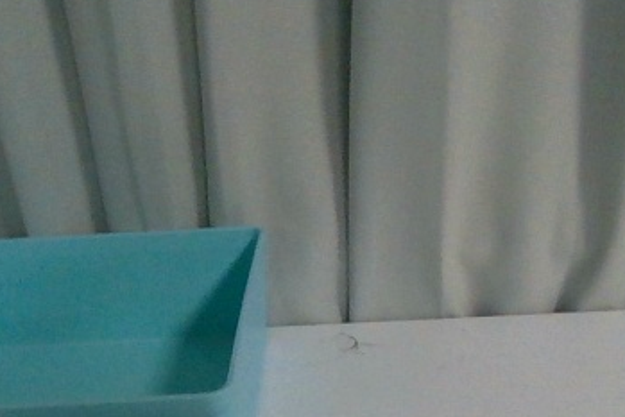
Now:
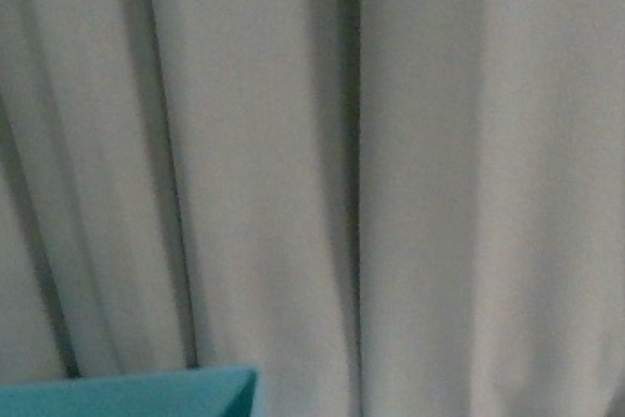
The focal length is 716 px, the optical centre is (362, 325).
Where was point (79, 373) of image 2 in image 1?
[109, 231]
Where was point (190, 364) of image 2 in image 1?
[203, 227]
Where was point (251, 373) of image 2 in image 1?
[254, 232]
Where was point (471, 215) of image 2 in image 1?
[443, 92]
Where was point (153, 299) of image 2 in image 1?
[174, 161]
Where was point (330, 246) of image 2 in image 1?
[325, 120]
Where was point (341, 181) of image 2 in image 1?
[336, 62]
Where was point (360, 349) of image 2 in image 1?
[348, 217]
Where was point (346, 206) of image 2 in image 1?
[340, 85]
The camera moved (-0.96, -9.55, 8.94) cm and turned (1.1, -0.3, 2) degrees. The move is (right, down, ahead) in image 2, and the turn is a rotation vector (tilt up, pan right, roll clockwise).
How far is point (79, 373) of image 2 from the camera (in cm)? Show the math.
Same point in image 1: (109, 231)
Lens distortion: small
Without the rotation = (109, 231) rotated by (-1.1, 0.3, -2) degrees = (111, 254)
Disparity in y = 254 − 373 = -119 px
Pixels from centre = 254 − 325 = -71 px
Depth = (focal length × move down − pixels from centre × move ahead) / disparity = (716 × (-9.55) − (-71) × 8.94) / (-119) = (-6837.8 − (-634.74)) / (-119) = -6203.06 / (-119) = 52.1 cm
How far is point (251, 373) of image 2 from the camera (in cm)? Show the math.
Same point in image 1: (254, 232)
Lens distortion: small
Without the rotation = (254, 232) rotated by (-1.1, 0.3, -2) degrees = (255, 250)
Disparity in y = 250 − 373 = -123 px
Pixels from centre = 250 − 325 = -75 px
Depth = (focal length × move down − pixels from centre × move ahead) / disparity = (716 × (-9.55) − (-75) × 8.94) / (-123) = (-6837.8 − (-670.5)) / (-123) = -6167.3 / (-123) = 50.1 cm
